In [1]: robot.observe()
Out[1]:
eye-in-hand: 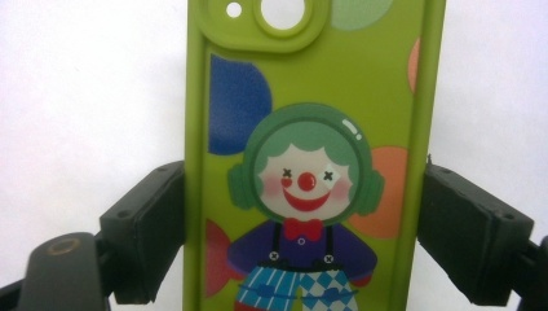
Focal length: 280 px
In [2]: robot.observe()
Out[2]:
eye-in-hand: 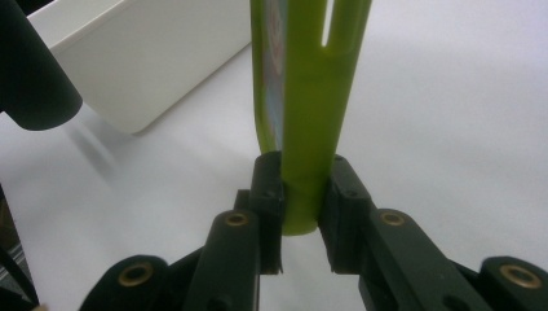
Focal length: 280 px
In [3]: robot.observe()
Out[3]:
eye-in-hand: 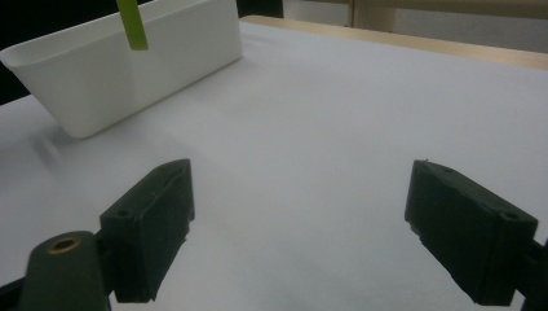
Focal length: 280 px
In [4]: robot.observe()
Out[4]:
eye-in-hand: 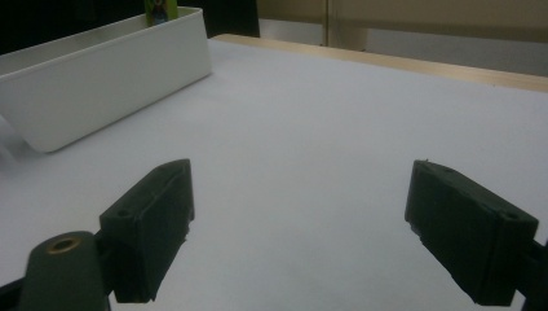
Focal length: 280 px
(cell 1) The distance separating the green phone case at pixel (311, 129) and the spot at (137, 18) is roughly 6.0 inches.
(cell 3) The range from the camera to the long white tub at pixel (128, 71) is 12.7 inches.
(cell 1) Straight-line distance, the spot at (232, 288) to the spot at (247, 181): 1.3 inches.
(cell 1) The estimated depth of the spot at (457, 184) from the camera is 2.8 inches.
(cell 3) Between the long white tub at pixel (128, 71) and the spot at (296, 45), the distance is 9.8 inches.
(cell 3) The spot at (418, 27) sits 79.3 inches from the camera.
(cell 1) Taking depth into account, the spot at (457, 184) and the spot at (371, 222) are 0.9 inches apart.
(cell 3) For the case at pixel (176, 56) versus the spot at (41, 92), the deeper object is the case at pixel (176, 56).
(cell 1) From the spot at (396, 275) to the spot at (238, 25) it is 3.3 inches.
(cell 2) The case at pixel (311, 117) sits 2.7 inches from the camera.
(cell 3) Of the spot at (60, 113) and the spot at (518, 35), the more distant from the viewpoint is the spot at (518, 35).
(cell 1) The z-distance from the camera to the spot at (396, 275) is 3.3 inches.
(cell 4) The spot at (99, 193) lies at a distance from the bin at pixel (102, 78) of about 6.0 inches.
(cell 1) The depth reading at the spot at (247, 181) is 3.0 inches.
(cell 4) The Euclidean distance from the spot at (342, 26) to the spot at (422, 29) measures 18.7 inches.
